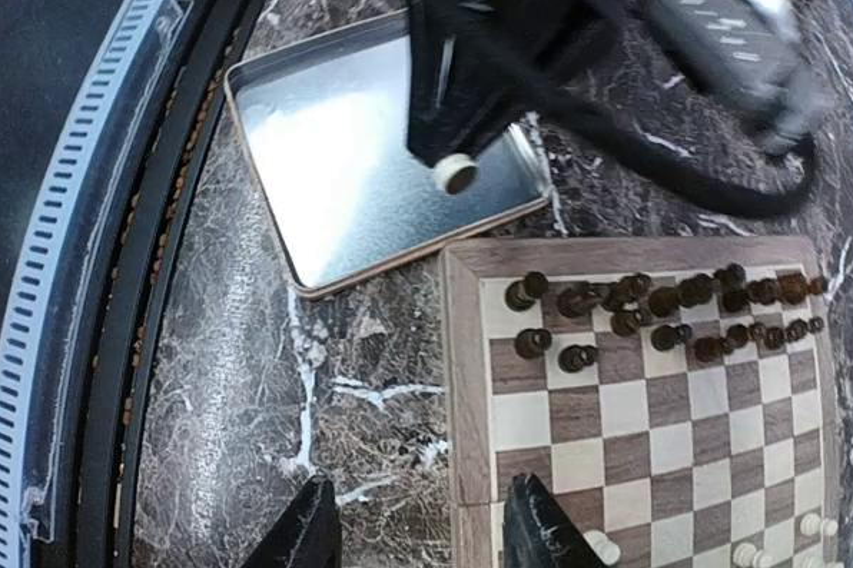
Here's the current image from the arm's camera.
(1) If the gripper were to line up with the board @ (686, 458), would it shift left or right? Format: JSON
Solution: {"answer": "right"}
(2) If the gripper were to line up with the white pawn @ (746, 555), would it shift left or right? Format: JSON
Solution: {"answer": "right"}
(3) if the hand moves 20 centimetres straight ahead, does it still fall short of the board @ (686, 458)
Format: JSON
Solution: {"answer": false}
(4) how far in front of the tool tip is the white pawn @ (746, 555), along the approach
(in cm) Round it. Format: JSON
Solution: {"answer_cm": 5}
